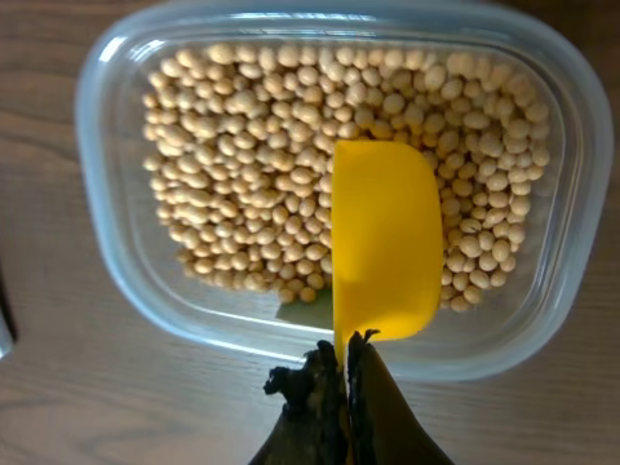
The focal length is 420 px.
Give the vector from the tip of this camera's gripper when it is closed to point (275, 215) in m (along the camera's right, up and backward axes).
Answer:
(-0.017, 0.041, -0.067)

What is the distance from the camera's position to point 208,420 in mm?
289

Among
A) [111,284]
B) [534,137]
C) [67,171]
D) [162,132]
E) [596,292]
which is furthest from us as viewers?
[111,284]

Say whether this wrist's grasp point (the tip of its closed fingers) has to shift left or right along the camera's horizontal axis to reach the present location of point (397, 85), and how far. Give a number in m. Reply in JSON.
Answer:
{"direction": "right", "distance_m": 0.023}

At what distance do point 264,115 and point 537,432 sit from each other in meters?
0.225

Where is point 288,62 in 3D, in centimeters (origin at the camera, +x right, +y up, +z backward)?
(-0.7, 5.6, -13.7)

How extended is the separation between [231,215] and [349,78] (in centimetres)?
6.6

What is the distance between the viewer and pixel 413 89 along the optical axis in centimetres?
13.3

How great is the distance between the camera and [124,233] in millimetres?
158

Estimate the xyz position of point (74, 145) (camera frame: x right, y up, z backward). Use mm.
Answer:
(-127, 47, -232)

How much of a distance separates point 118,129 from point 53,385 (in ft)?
0.836

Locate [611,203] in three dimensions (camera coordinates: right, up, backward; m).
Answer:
(0.132, 0.013, -0.175)

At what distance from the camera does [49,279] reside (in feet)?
0.899

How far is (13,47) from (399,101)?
8.07 inches

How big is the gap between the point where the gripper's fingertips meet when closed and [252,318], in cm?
7.4

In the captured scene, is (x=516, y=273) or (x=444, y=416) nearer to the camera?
(x=516, y=273)

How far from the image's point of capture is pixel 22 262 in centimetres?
27.4

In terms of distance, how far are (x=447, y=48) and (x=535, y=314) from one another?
0.088 m

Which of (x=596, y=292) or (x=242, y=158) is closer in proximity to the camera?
(x=242, y=158)

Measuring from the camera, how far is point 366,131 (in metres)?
0.142

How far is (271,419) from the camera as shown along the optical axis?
27.4 centimetres

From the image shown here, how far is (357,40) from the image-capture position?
12.7 centimetres

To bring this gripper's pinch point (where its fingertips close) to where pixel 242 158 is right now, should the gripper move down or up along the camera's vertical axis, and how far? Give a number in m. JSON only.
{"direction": "up", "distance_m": 0.061}

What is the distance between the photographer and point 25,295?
0.934 ft

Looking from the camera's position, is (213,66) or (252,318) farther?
(252,318)

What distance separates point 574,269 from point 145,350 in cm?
25.1

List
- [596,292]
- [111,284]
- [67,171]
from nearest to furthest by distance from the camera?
[596,292] < [67,171] < [111,284]
